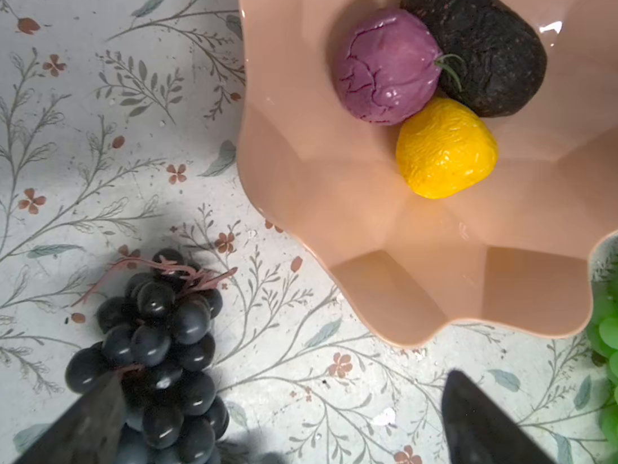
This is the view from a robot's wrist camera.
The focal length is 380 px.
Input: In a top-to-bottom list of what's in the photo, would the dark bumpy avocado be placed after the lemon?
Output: no
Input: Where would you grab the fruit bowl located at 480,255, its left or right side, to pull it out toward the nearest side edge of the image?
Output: right
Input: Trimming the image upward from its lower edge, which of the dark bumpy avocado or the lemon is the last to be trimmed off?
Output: the dark bumpy avocado
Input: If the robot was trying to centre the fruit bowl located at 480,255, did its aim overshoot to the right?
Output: no
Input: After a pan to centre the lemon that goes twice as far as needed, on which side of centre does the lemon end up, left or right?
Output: left
